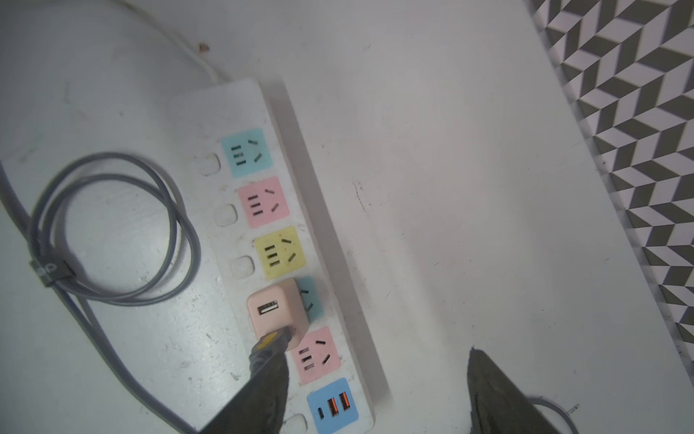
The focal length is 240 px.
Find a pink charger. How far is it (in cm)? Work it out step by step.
Pixel: (276, 311)
Opposite edges: (253, 327), (304, 309)
Apparent span = √((304 − 253)² + (327 − 309)²) = 54 px
True span ≈ 3.7 cm
Depth = focal length × true span / apparent span = 240 × 3.7 / 54 = 16.4 cm
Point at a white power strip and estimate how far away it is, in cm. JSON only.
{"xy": [210, 124], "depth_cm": 20.6}
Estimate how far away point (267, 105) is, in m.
0.219
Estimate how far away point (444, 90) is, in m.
0.298
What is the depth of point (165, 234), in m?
0.226
